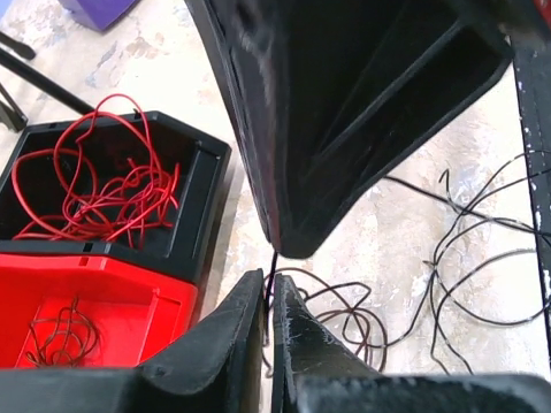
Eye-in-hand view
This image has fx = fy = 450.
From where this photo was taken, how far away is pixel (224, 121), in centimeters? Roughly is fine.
43 cm
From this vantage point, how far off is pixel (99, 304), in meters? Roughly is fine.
0.37 m
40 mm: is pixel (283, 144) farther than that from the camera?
yep
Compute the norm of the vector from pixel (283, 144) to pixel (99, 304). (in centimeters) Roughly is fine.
32 cm
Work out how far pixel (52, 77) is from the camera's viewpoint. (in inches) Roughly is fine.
23 in
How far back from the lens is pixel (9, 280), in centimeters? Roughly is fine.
35 cm
